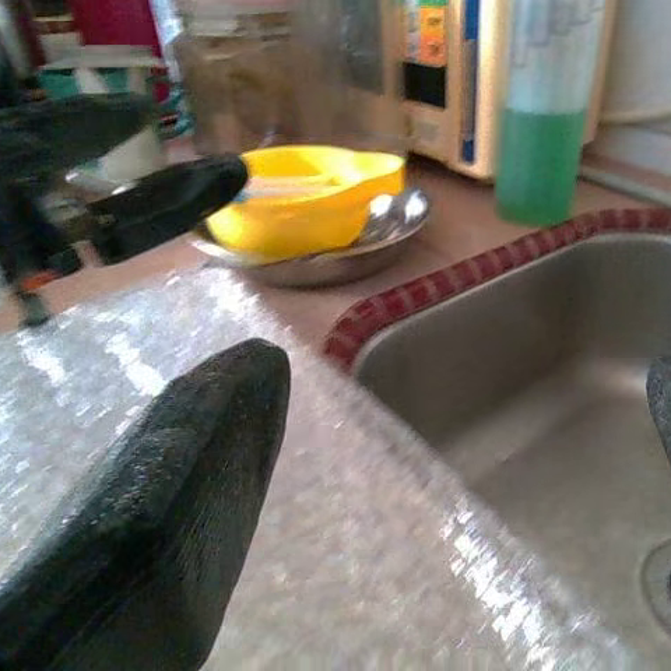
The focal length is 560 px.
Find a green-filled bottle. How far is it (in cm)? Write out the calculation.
Position in the image: (552, 45)
Endpoints: (505, 106), (586, 116)
Span in the image = √((586 - 505)² + (116 - 106)²) = 82 px
Physical span ≈ 5.5 cm
Distance = focal length · physical span / span in the image = 560 · 5.5 / 82 = 37.6 cm
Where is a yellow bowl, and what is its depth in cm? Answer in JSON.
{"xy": [316, 220], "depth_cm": 31.7}
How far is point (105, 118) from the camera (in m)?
0.22
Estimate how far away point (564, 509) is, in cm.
39.1
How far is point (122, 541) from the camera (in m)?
0.05
